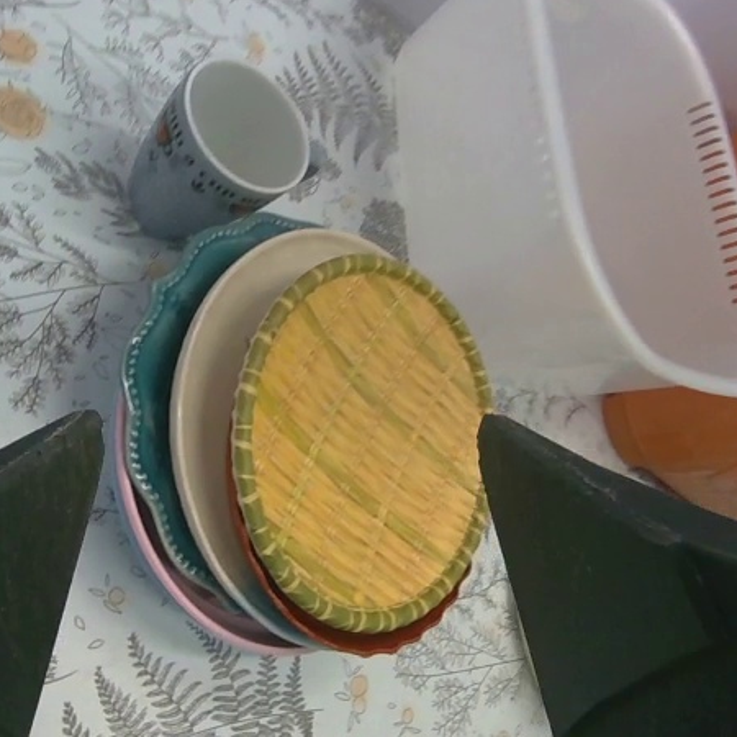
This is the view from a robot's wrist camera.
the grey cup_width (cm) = 6
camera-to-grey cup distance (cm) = 33
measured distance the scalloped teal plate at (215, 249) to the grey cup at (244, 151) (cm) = 6
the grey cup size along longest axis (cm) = 9
